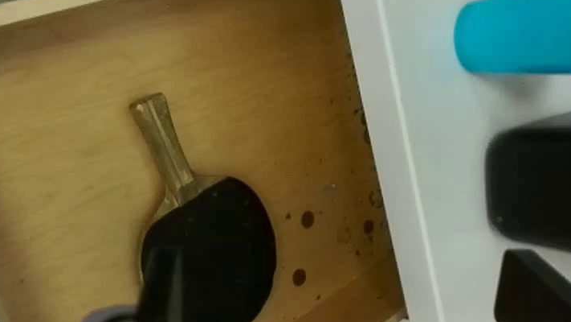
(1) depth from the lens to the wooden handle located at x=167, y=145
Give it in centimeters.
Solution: 51.3 cm.
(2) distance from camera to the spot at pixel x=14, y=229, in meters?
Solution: 0.448 m.
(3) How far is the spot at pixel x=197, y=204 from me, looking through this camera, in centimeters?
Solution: 54.4 cm.
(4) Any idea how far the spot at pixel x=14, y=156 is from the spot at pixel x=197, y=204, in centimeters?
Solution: 16.9 cm.
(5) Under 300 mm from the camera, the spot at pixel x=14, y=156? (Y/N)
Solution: N.
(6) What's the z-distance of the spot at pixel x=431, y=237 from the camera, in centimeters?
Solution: 53.2 cm.
